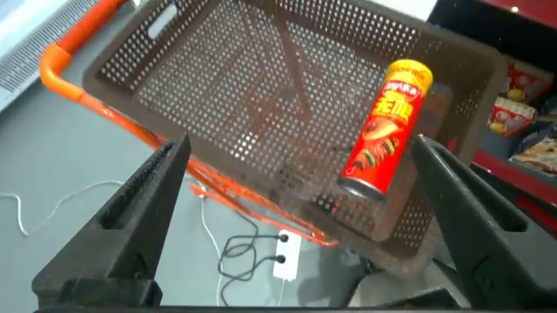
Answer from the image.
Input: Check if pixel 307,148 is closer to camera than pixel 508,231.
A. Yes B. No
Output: B
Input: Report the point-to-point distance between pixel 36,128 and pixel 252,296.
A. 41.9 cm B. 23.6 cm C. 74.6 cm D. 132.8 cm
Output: D
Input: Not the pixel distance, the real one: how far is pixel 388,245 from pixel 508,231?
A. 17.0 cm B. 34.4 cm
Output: B
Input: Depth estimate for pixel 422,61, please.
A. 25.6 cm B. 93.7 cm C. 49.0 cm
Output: C
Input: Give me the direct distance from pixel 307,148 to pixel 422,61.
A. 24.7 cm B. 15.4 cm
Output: A
